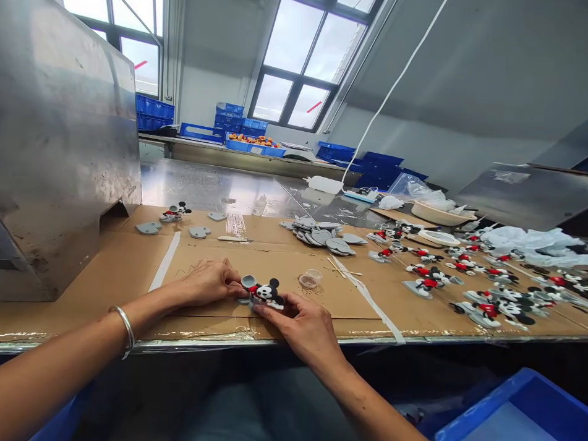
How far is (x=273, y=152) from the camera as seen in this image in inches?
48.39

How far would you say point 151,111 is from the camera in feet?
3.179

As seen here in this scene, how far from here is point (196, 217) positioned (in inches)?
19.06

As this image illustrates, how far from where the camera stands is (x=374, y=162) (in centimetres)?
385.0

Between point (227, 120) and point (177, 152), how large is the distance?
5.704 ft

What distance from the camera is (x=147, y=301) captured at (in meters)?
0.185

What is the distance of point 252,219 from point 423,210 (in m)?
0.958

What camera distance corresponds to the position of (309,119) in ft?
10.640

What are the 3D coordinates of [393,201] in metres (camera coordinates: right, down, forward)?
(0.479, -0.129, 1.164)

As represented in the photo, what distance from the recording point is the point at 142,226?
36.9 cm

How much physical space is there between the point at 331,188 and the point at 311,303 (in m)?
0.983

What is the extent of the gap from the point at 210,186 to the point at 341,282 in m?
0.648

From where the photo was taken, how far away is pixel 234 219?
54.6 centimetres

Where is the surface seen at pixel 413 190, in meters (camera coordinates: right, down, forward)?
(0.618, -0.216, 1.274)

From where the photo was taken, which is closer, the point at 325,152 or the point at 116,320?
the point at 116,320

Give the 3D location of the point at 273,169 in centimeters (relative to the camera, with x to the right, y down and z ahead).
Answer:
(-14.1, -47.0, 135.5)

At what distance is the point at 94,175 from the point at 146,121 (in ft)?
3.678

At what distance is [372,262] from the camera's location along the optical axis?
0.559 m

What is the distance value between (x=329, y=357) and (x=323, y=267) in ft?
0.764
